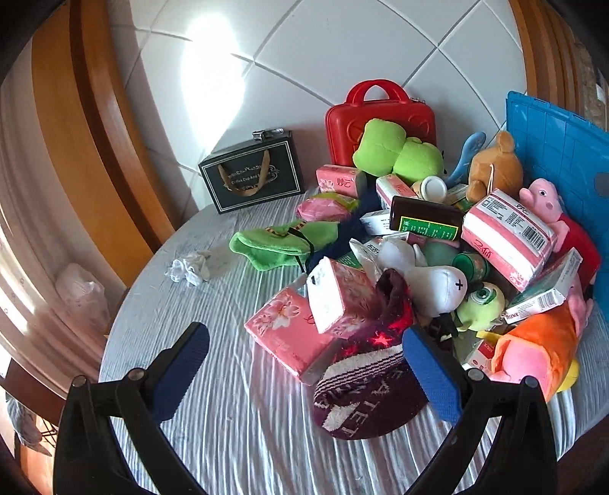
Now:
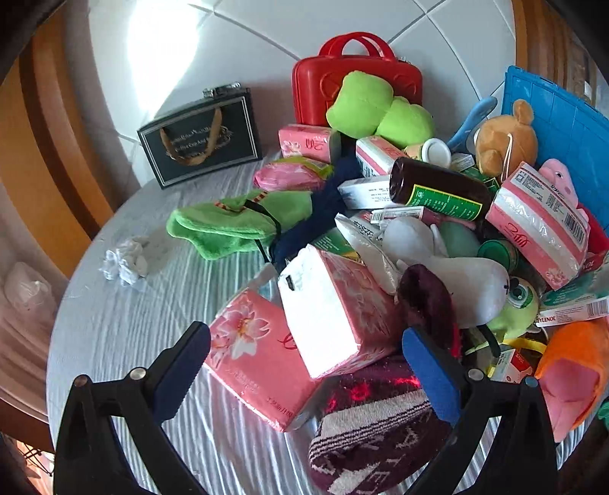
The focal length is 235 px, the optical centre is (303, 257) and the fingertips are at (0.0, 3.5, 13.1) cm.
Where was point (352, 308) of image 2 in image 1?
[344, 292]
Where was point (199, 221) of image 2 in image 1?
[256, 241]
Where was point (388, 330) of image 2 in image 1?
[367, 307]
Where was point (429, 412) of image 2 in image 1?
[396, 368]
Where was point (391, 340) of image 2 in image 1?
[371, 315]
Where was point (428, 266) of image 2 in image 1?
[398, 270]
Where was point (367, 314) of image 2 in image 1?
[353, 296]
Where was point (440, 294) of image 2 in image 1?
[400, 286]
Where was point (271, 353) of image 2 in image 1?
[299, 326]
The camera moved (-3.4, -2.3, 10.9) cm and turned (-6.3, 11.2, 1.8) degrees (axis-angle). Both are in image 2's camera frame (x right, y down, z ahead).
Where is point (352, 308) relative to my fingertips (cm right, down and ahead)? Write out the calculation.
Match in image 1: (344, 292)
Lens distortion: small
With the camera's turn undone = (344, 292) rotated by (6.3, -11.2, -1.8) degrees = (298, 265)
Shift in x = 298 - 352 = -54 px
Pixels from centre = 298 - 303 = -5 px
Depth = (focal length * move right - pixels from centre * move ahead) / shift = (235 * (-3.4) - (-5) * 10.9) / (-54) = (-799 - (-54.5)) / (-54) = -744.5 / (-54) = 13.8 cm
Right of the camera = (x - centre x) * depth / focal length = (352 - 303) * 13.8 / 235 = 2.9 cm
Down from the camera = (y - centre y) * depth / focal length = (308 - 257) * 13.8 / 235 = 3.0 cm
Offset = (right, down, depth) - fingertips = (2.9, 3.0, 13.8) - (0.0, 3.5, 13.1) = (2.9, -0.5, 0.7) cm
Between the fingers? maybe
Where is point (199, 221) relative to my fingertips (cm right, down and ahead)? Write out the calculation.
Match in image 1: (256, 241)
Lens distortion: small
With the camera's turn undone = (256, 241) rotated by (6.3, -11.2, -1.8) degrees = (204, 215)
Shift in y = 215 - 221 = -6 px, too small to triangulate
Depth ~ 24.7 cm
Right of the camera ~ -11.9 cm
Down from the camera ~ -4.2 cm
Offset = (right, down, depth) - fingertips = (-11.9, -4.2, 24.7) - (0.0, 3.5, 13.1) = (-11.9, -7.7, 11.6) cm
Between the fingers? no
